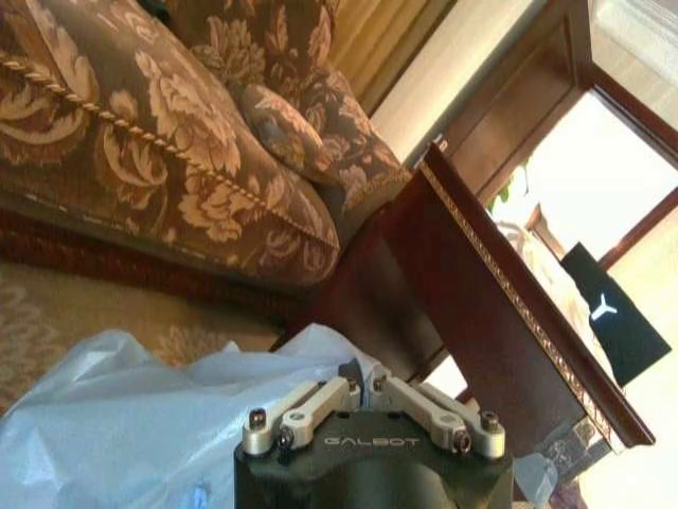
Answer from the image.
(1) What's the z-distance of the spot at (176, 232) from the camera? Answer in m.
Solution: about 0.785 meters
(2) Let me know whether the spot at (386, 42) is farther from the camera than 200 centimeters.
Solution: yes
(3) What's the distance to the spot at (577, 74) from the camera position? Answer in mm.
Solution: about 2689 millimeters
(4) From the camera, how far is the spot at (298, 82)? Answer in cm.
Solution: about 158.0 centimeters
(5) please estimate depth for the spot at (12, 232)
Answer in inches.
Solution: about 27.2 inches
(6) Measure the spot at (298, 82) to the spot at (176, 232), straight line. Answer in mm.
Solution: about 988 millimeters
